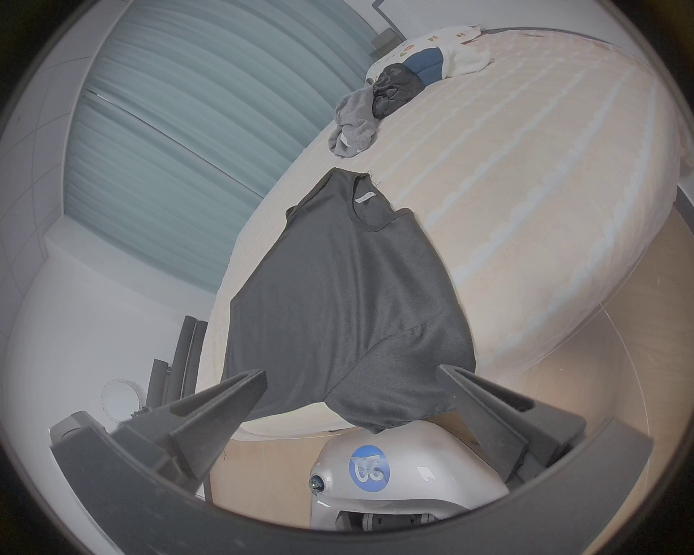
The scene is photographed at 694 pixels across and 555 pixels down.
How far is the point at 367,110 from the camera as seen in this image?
15.93 inches

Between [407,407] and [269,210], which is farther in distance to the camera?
[269,210]

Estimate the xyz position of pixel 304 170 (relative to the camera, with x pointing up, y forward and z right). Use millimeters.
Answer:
(495, 779, -193)

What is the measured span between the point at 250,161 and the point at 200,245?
3.710 feet

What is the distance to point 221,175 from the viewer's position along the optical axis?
1.387 meters

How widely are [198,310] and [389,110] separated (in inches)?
107.82

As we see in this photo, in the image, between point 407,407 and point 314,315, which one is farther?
point 314,315

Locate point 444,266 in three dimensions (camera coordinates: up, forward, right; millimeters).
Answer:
(11, 171, 96)

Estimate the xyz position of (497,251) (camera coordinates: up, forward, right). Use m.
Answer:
(0.024, 0.138, 0.135)

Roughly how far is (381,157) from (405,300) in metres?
0.312

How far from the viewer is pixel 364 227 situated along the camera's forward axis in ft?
0.901

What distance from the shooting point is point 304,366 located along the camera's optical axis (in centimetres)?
24.5

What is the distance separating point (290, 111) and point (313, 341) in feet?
5.745

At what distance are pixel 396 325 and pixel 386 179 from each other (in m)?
0.250

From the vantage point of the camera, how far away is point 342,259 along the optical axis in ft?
0.927

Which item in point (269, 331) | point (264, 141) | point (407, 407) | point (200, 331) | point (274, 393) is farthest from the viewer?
point (200, 331)

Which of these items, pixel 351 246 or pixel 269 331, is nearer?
pixel 351 246

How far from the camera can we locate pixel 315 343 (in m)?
0.247

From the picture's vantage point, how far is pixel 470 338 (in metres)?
0.129

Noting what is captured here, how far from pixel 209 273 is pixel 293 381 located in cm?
250.4

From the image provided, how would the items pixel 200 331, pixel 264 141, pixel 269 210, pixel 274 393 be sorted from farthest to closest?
pixel 200 331, pixel 264 141, pixel 269 210, pixel 274 393

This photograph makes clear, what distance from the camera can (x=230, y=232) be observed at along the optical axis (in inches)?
71.23

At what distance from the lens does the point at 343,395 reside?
18.4cm
